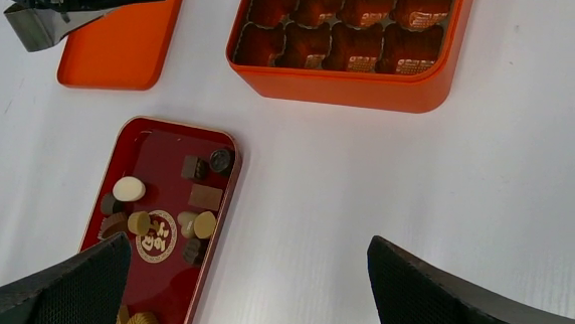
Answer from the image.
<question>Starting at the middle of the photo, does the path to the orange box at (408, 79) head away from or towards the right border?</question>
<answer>towards</answer>
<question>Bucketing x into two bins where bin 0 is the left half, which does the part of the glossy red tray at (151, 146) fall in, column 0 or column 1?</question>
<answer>column 0</answer>
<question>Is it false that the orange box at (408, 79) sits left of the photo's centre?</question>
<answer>yes</answer>
